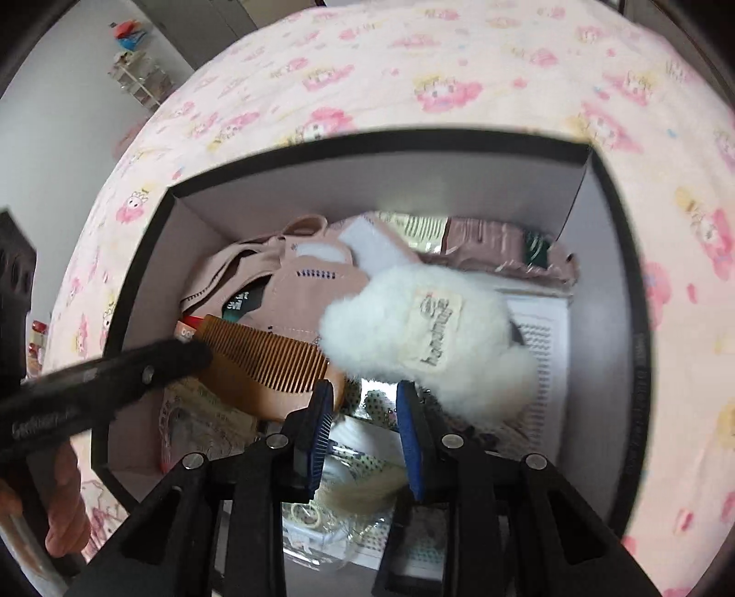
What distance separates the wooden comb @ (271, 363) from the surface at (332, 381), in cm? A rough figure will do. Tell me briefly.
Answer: roughly 4 cm
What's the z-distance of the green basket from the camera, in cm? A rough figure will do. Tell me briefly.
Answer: I can't answer that: there isn't a green basket in the photo.
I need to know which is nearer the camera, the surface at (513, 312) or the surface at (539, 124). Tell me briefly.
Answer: Closer: the surface at (513, 312)
